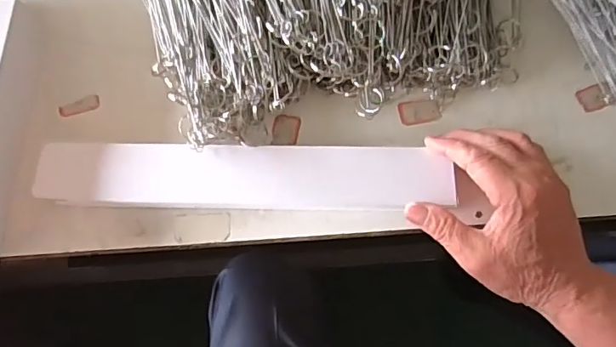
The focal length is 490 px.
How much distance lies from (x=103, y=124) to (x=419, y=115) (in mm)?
282

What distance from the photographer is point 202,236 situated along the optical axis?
405 millimetres

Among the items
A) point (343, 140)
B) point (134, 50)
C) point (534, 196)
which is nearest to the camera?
point (534, 196)

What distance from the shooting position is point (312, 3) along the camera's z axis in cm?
39.9

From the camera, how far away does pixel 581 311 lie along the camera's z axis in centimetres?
33.3

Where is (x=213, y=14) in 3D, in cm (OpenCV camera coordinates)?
(-7.9, -13.2, 40.8)

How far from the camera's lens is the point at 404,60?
1.332 feet

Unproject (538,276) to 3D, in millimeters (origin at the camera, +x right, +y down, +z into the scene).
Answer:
(160, 72, 341)

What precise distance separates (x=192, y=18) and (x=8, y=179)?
0.204 metres

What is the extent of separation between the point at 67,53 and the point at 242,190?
0.725 feet

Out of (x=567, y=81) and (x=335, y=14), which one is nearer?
(x=335, y=14)

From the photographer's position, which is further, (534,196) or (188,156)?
(188,156)

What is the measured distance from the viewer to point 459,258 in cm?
35.9

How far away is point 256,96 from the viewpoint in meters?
0.396

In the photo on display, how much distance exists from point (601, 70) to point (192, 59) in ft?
1.136

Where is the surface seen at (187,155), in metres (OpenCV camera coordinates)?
(-0.101, -0.015, 0.410)

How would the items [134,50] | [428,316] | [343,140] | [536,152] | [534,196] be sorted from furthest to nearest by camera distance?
[428,316]
[134,50]
[343,140]
[536,152]
[534,196]

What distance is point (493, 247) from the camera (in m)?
0.348

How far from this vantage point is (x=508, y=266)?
0.345 meters

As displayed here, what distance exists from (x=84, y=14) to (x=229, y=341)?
365 mm

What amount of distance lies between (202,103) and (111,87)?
0.371 feet

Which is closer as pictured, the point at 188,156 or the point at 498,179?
the point at 498,179

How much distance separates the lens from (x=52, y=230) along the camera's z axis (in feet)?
1.321
